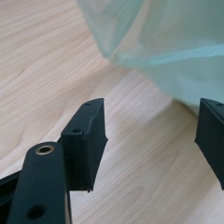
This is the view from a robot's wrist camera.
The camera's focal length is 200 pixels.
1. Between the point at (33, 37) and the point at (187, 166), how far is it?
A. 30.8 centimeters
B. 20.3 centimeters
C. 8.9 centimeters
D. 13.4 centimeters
A. 30.8 centimeters
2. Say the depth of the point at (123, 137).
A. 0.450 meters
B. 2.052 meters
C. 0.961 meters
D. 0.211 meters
D. 0.211 meters
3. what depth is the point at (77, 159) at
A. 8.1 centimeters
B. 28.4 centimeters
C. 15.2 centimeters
A. 8.1 centimeters
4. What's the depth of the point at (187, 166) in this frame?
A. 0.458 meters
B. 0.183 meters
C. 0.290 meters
B. 0.183 meters
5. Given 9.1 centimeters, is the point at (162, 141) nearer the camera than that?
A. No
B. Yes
A. No
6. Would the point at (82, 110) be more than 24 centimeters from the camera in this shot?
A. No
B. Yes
A. No
